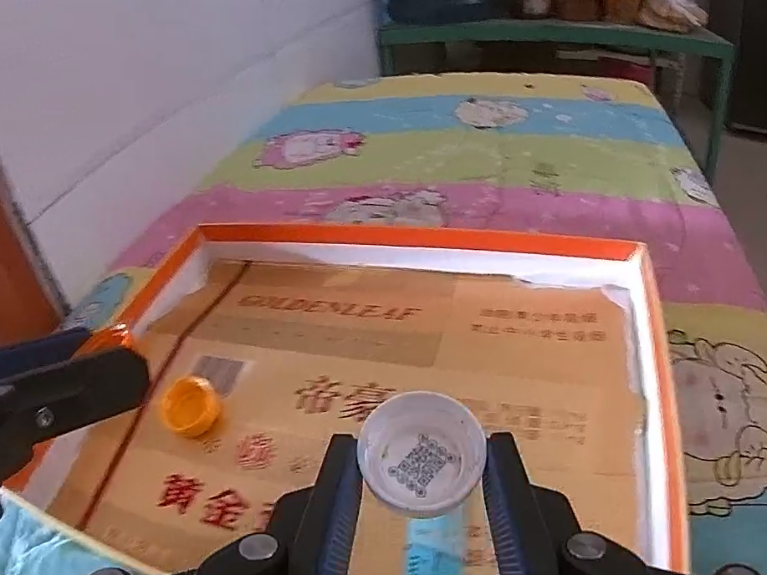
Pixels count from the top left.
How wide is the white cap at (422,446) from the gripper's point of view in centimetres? 3 centimetres
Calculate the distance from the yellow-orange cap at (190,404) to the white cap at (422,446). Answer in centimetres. 17 centimetres
